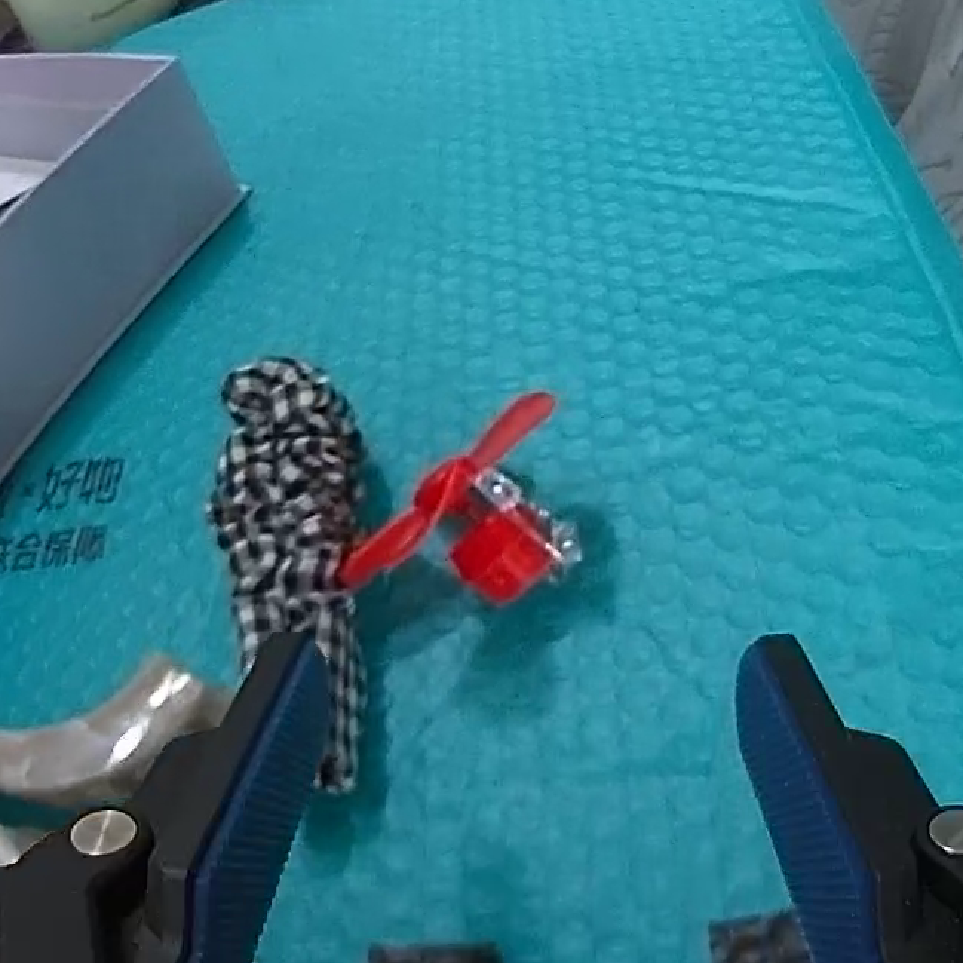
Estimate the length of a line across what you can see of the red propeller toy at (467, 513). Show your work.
True size ≈ 2.9 cm
Endpoints: (431, 470), (528, 586)
Apparent size = √((528 − 431)² + (586 − 470)²) = 151 px
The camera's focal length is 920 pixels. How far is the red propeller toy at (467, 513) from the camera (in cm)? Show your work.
Depth = focal length × true size / apparent size = 920 × 2.9 / 151 = 17.7 cm
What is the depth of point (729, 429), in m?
0.194
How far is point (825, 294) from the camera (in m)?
0.208
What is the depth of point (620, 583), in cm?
17.9
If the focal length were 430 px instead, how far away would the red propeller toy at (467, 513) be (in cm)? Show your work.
Depth = focal length × true size / apparent size = 430 × 2.9 / 151 = 8.3 cm
